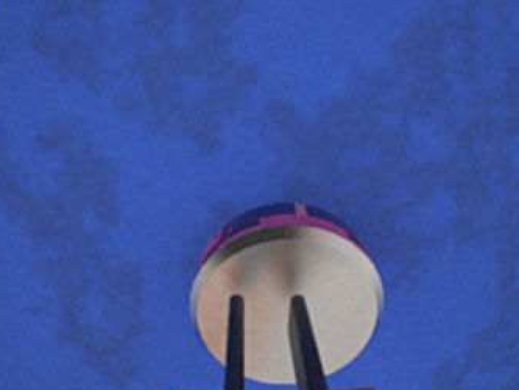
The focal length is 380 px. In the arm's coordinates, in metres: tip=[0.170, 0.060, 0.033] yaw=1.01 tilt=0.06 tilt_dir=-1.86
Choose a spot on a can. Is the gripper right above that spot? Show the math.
Can: pixel (278, 270)
Spot straight below the gripper: (266, 295)
Error right in the picture ≈ 0.004 m
Error up in the picture ≈ 0.011 m
Picture right, in the arm's axes = (cos(yaw), sin(yaw)) = (cos(1.01), sin(1.01)) = (0.532, 0.847)
Picture up, in the arm's axes = (-sin(yaw), cos(yaw)) = (-0.847, 0.532)
Move = error right · picture right + error up · picture up = 0.004 · (0.532, 0.847) + 0.011 · (-0.847, 0.532) = (-0.007, 0.009) m
Target = tip + move = (0.170, 0.060) + (-0.007, 0.009) = (0.163, 0.069) m
Distance to move = √((-0.007)² + 0.009²) = 0.011 m
Lined up (within 0.02 m)? 0.011 < 0.02, so yes
